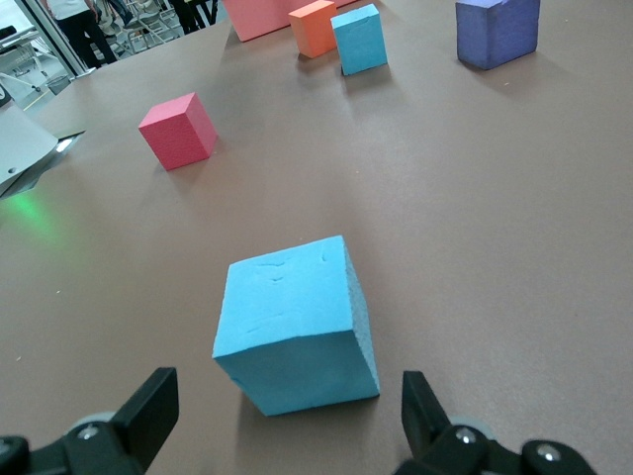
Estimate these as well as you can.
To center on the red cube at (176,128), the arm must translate left.
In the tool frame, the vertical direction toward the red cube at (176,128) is up.
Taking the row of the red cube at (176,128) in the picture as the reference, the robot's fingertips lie below it.
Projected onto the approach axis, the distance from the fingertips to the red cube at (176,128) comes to 29.3 centimetres.
